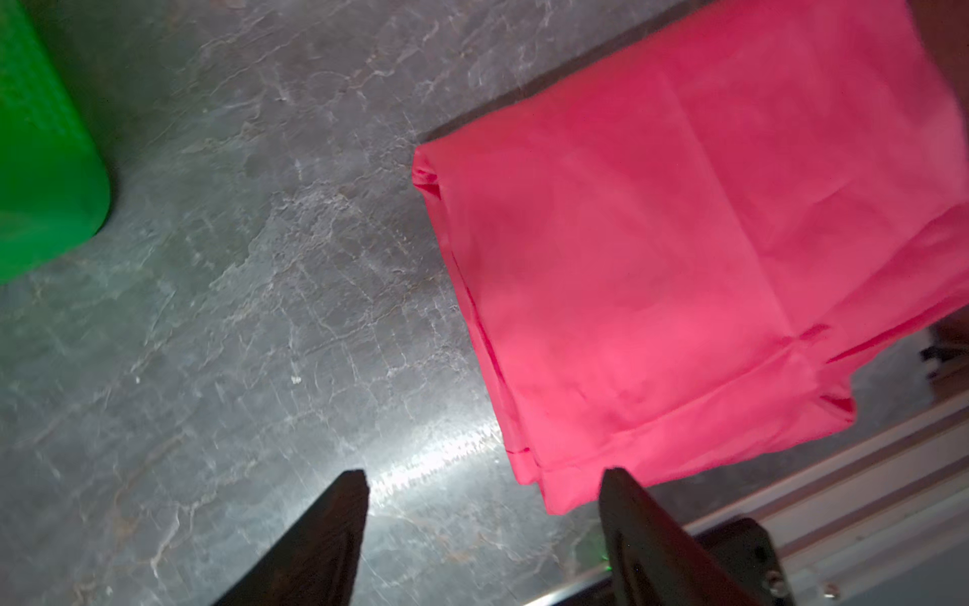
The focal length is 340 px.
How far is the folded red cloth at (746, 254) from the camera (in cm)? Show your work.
Actual size: about 23.3 cm
Edge pixels: (668, 26), (811, 440)
Size in pixels = sqrt((811 - 668)^2 + (440 - 26)^2) = 438 px
Depth = focal length * actual size / size in pixels = 340 * 23.3 / 438 = 18.1 cm
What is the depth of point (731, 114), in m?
0.170
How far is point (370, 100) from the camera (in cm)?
20.9
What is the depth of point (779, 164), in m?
0.172
